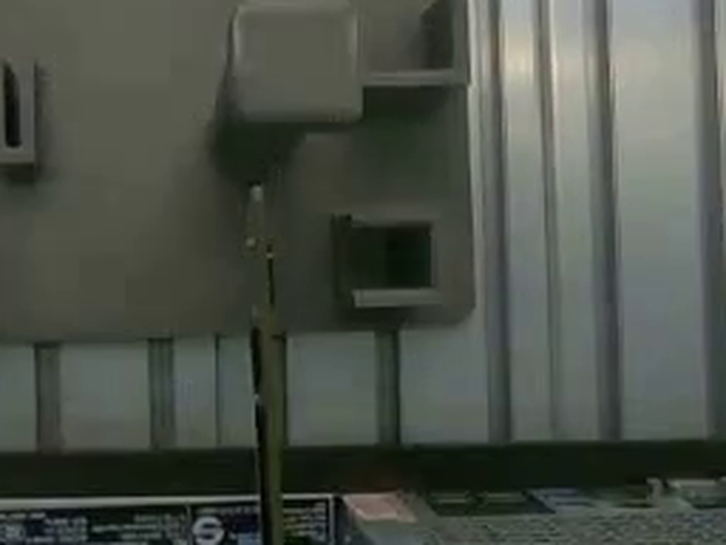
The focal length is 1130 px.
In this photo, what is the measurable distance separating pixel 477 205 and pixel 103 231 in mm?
133

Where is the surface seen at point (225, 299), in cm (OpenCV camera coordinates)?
(-4.8, 0.9, 38.6)

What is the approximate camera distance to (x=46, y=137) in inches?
14.78

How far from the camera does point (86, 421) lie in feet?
1.262

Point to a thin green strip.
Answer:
(265, 356)

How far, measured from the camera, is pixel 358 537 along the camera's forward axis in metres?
0.333

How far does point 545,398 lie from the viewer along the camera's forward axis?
0.410 meters

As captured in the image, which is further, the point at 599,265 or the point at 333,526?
the point at 599,265

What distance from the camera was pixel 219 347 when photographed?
1.287ft

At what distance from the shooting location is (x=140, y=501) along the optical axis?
0.373m

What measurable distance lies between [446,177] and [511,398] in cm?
8.1

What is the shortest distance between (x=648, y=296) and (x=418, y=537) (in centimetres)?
14.4

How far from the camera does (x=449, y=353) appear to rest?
1.328ft

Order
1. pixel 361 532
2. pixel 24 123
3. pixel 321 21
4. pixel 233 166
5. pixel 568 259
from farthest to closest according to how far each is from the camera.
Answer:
pixel 568 259
pixel 233 166
pixel 24 123
pixel 361 532
pixel 321 21

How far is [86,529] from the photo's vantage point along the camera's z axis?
0.368 meters

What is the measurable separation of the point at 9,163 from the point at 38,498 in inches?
4.40

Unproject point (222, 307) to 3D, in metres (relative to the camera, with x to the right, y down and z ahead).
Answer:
(-0.049, 0.012, 0.386)

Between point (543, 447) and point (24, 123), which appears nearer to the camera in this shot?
point (24, 123)
